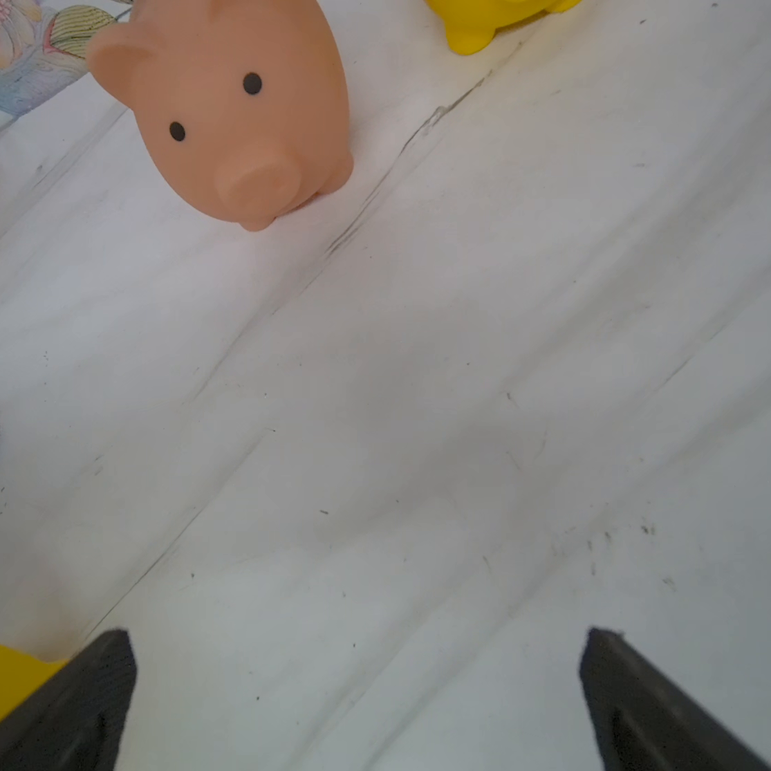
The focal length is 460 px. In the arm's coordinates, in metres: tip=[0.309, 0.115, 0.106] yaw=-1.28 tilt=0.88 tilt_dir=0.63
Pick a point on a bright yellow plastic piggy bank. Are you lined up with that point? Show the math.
Bright yellow plastic piggy bank: at (472, 27)
Going straight down, the gripper lands at: (447, 625)
Error right in the image ≈ 0.034 m
Error up in the image ≈ 0.259 m
Image right, in the arm's axes = (cos(yaw), sin(yaw)) = (cos(-1.28), sin(-1.28)) = (0.287, -0.958)
Image up, in the arm's axes = (-sin(yaw), cos(yaw)) = (0.958, 0.287)
Move = error right × image right + error up × image up = 0.034 × (0.287, -0.958) + 0.259 × (0.958, 0.287) = (0.258, 0.042) m
New position = tip + move = (0.309, 0.115) + (0.258, 0.042) = (0.567, 0.157) m
Distance to move = √(0.258² + 0.042²) = 0.261 m
Lined up (within 0.02 m)? 0.261 ≥ 0.02, so no
